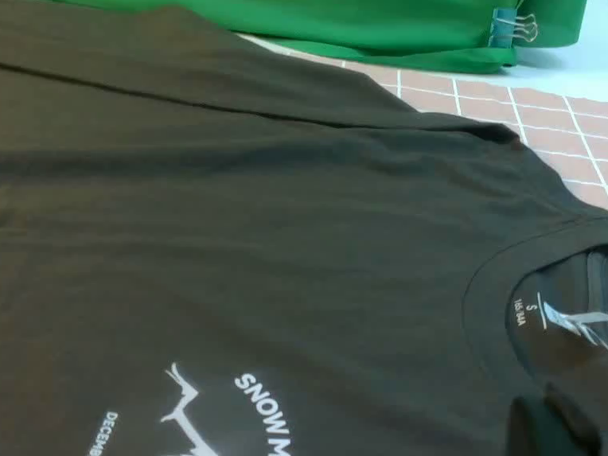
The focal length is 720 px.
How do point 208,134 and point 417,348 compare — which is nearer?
point 417,348

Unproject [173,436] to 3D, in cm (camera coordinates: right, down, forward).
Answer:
(-5.2, 8.3, 28.6)

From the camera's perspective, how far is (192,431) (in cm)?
28.9

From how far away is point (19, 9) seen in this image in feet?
2.03

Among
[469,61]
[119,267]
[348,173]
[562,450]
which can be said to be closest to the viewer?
[562,450]

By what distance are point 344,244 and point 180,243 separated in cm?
9.0

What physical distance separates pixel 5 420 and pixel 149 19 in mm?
411

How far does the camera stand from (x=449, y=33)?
632mm

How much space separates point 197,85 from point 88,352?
0.903ft

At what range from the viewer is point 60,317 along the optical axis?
13.15 inches

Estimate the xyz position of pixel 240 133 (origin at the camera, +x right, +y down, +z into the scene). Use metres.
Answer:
(-0.043, -0.064, 0.499)

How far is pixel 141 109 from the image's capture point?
1.681 ft

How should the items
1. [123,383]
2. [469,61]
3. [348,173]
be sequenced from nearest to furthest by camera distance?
[123,383] → [348,173] → [469,61]

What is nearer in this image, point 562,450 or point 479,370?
point 562,450

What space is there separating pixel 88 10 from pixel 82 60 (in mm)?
98

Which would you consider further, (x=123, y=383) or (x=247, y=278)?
(x=247, y=278)

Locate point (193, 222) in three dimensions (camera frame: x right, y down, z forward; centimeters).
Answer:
(-6.1, -0.3, 40.7)

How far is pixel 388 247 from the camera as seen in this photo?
0.41m

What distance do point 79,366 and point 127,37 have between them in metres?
0.36

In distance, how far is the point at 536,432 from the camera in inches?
3.76

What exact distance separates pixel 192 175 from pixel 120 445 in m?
0.20

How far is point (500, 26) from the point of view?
62.7cm

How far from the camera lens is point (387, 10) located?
626 millimetres
